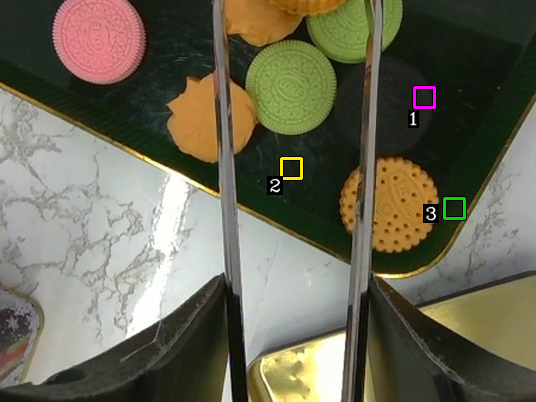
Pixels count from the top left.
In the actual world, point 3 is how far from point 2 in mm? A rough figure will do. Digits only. 82
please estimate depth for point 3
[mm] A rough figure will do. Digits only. 220
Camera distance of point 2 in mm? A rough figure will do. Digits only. 239
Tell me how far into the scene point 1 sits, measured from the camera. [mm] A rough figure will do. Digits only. 216
